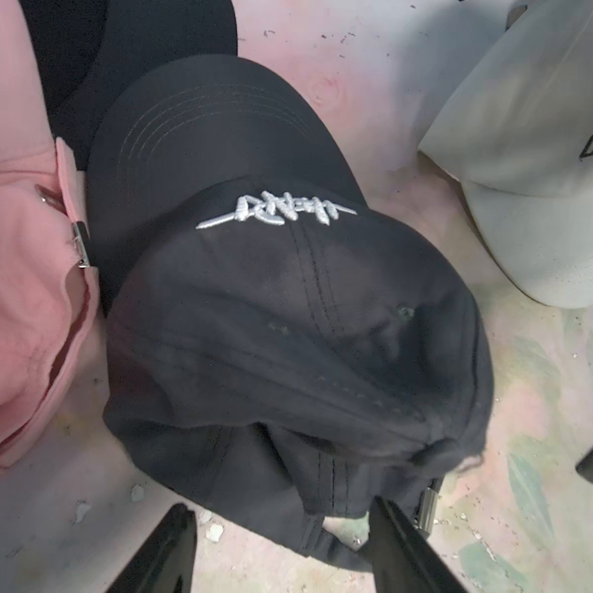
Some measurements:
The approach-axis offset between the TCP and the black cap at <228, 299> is 4.6 cm.
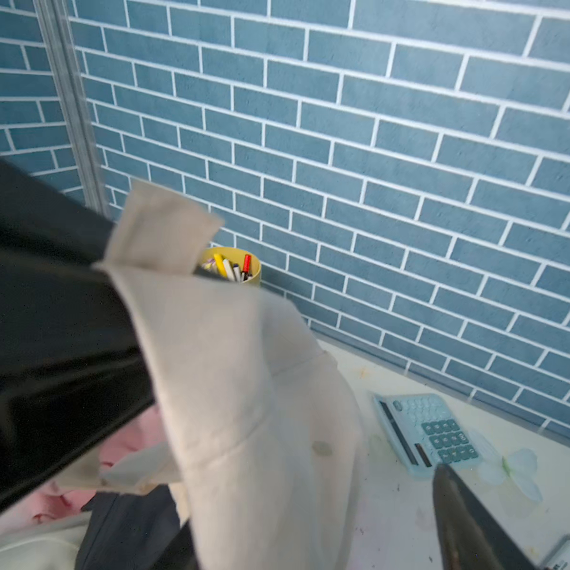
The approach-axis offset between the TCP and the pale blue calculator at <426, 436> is 28.1 cm.
